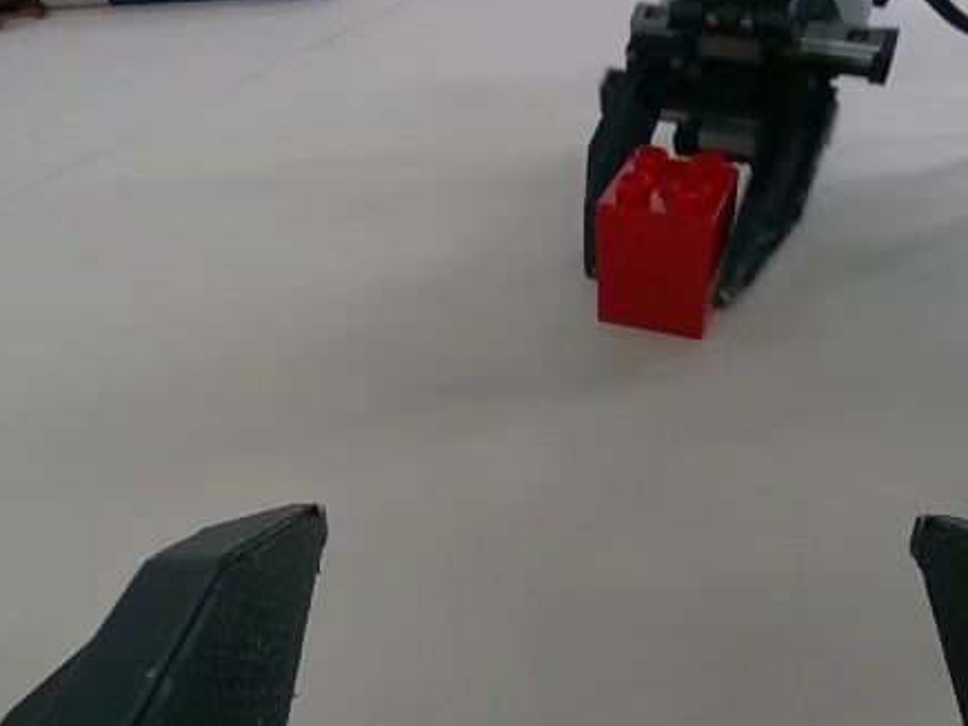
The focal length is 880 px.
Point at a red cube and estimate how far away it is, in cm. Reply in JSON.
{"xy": [664, 214], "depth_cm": 23.9}
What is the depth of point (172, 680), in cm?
6.4
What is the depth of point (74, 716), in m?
0.061
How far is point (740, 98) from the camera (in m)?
0.274
